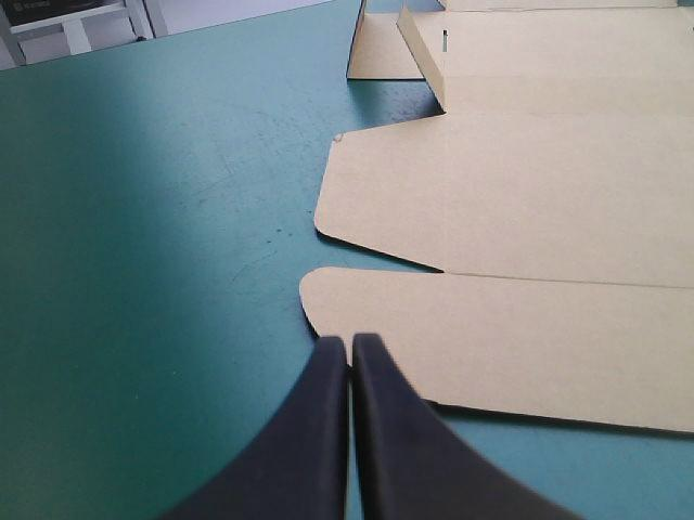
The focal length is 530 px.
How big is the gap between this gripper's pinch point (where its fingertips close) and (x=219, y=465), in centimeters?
19.2

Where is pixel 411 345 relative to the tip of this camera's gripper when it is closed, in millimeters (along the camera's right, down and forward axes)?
(40, 36, 203)

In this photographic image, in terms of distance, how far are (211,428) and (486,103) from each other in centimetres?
39.4

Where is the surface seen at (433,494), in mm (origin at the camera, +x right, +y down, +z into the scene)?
(10, 30, 62)

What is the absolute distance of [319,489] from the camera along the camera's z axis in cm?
6.4

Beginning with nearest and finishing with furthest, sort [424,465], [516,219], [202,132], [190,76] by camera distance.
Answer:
1. [424,465]
2. [516,219]
3. [202,132]
4. [190,76]

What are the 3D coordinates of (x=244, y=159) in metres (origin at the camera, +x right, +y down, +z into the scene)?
(-0.089, -0.066, 0.483)

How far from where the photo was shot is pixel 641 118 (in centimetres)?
49.1

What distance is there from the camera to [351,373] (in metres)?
0.102

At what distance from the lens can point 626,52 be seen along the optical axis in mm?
590

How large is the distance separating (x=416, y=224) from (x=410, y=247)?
2.5 cm

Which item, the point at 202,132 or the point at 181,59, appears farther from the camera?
the point at 181,59

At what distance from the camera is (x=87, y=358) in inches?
13.11

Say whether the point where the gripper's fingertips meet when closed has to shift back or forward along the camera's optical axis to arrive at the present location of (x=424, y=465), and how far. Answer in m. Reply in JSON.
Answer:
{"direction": "back", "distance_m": 0.051}

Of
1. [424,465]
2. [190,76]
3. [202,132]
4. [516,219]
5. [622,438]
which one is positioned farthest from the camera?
[190,76]

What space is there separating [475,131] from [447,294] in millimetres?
202

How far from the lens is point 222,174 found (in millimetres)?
468

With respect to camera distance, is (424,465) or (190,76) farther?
(190,76)

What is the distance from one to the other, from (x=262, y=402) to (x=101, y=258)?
0.181 m

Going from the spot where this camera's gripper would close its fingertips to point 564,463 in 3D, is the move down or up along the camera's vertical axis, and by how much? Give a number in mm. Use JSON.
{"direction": "down", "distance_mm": 82}

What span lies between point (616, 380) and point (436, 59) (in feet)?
1.366

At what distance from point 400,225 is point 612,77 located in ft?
1.026

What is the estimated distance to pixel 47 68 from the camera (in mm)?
648

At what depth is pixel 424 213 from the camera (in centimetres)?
41.2

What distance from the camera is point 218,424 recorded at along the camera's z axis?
0.294 metres

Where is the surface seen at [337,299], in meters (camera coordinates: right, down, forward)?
(-0.004, 0.044, 0.353)

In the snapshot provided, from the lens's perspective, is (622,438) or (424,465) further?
(622,438)
